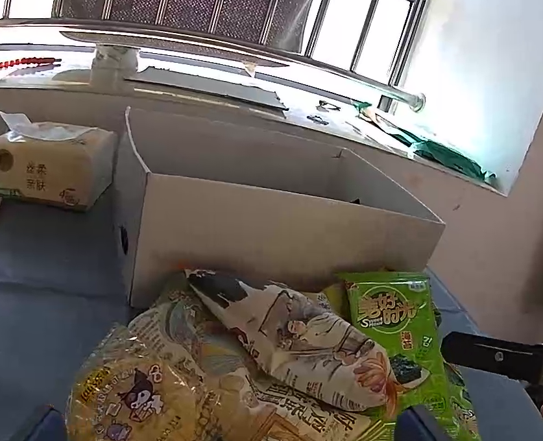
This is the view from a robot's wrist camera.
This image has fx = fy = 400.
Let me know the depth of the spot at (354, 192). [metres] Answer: 0.506 metres.
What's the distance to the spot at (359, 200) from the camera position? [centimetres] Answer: 49.6 centimetres.
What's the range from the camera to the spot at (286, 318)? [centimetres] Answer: 23.9 centimetres.
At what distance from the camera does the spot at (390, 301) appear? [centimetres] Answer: 30.4 centimetres.
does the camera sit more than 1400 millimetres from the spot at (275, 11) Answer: No.
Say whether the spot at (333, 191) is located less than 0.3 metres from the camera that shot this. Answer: No.
